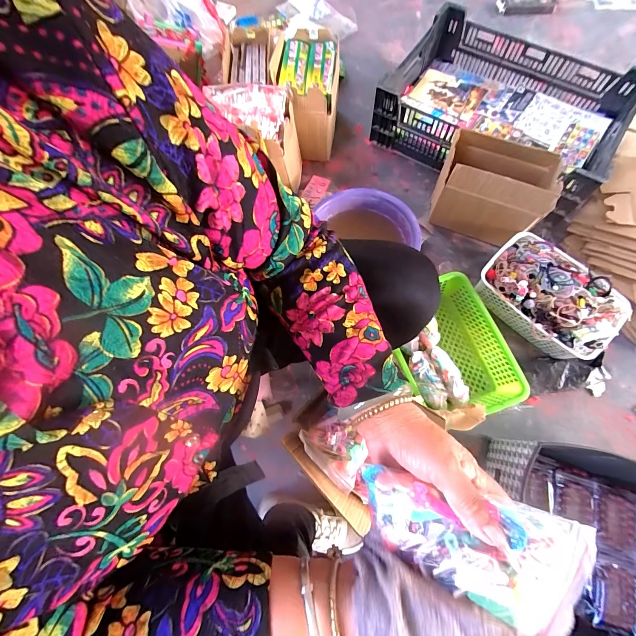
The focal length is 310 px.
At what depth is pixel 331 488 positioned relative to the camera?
49.0 centimetres

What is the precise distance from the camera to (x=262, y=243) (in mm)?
269

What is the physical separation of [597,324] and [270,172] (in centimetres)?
77.8

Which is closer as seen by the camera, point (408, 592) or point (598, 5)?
point (408, 592)

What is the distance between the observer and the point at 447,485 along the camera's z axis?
0.231 metres

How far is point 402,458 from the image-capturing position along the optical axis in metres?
0.257

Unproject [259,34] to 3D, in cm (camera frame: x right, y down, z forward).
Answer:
(-18.4, -88.5, 97.9)

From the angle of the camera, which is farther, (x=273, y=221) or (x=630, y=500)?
(x=630, y=500)

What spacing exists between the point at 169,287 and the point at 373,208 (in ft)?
2.479

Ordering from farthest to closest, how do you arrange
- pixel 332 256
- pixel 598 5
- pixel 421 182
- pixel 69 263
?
pixel 598 5 > pixel 421 182 > pixel 332 256 > pixel 69 263

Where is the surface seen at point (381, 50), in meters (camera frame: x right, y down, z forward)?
(0.243, -1.023, 1.198)

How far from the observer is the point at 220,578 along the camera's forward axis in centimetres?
24.4

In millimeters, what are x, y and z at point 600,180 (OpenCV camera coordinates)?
(627, -304, 694)

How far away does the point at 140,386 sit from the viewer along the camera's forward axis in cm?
20.8

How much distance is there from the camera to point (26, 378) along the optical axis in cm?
14.3

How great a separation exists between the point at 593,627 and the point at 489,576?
66.0 cm

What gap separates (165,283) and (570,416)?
2.975 ft

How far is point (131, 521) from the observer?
22.2cm

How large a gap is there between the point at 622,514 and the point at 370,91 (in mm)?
1244

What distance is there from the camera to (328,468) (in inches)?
18.87

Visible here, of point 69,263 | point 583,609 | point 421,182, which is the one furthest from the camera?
point 421,182

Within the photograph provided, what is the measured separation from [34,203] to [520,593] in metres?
0.360

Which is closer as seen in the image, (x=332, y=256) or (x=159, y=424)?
(x=159, y=424)
